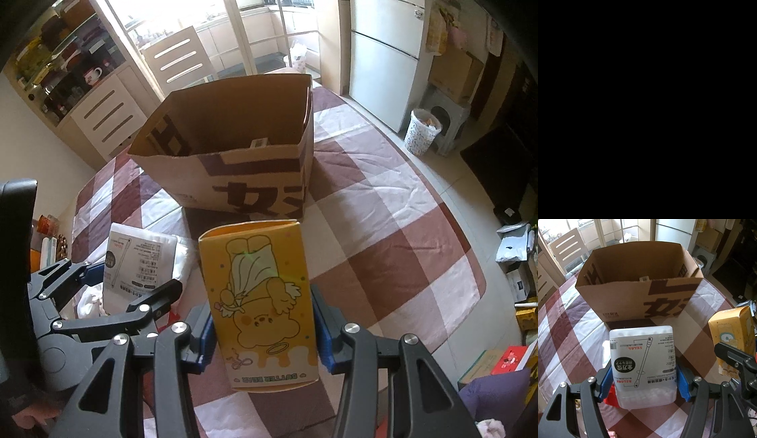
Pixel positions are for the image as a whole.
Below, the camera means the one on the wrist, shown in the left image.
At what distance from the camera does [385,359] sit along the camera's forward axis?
6.2cm

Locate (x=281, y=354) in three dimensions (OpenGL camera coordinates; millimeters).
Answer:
(8, -57, -85)

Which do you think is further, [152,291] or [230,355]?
[152,291]

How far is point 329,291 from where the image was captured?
0.848 ft

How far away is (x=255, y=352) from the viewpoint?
0.086 meters

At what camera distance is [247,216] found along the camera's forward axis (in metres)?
0.318

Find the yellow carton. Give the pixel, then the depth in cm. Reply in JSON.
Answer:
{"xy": [260, 296], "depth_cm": 8.7}

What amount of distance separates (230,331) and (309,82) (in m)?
0.270

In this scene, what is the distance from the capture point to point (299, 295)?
87mm

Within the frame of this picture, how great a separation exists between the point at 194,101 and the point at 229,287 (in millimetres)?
304

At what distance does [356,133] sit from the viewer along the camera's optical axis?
0.342m

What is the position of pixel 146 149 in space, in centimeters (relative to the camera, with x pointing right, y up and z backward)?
(-16.6, 11.8, -23.8)

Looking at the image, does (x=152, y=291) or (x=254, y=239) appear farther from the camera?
(x=152, y=291)

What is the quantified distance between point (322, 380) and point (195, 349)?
9.11 inches

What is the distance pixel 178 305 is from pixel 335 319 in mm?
275

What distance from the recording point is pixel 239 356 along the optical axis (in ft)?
0.282

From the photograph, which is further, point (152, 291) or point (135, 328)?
point (152, 291)

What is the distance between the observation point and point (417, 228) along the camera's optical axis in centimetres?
25.8
